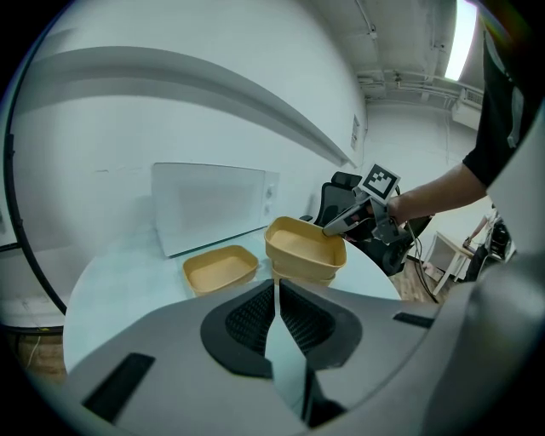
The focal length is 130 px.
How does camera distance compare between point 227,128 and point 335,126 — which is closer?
point 227,128

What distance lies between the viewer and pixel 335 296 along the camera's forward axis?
0.222ft

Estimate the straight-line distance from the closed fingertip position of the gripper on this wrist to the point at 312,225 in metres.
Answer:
0.210

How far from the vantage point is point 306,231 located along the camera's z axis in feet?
1.008

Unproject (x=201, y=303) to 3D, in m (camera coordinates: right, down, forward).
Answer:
(-0.043, 0.051, 0.062)

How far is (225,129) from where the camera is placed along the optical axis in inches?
24.51

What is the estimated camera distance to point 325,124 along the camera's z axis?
102.7cm

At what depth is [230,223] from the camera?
0.421 meters

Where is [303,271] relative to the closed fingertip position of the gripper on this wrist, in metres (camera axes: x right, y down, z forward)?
(0.047, 0.046, 0.115)

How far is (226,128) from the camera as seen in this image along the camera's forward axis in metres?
0.626

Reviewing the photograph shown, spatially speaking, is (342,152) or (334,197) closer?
(334,197)

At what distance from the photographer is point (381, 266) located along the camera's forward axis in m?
0.932

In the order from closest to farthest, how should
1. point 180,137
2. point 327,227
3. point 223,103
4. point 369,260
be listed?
point 327,227 → point 369,260 → point 180,137 → point 223,103

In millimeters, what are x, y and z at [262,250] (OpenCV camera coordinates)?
(-38, 112, 422)

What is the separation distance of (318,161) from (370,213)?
138.9 centimetres

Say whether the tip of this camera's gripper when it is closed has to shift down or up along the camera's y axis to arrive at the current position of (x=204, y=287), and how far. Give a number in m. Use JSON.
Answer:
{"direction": "down", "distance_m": 0.100}

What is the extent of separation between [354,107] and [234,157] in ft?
6.994

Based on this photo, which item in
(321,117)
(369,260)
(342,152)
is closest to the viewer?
(369,260)

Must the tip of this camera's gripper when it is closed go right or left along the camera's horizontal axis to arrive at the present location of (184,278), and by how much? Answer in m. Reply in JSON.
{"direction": "left", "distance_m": 0.221}

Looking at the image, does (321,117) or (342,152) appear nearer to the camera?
(321,117)

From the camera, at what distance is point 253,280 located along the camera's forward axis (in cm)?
29.5

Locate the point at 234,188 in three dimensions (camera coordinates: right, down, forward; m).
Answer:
(-0.123, -0.091, 0.389)

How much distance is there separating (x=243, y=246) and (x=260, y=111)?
0.861 meters

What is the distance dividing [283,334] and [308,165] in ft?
4.566

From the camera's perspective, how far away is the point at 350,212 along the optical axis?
0.238 meters

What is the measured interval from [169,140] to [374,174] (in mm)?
783

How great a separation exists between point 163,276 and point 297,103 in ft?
3.730
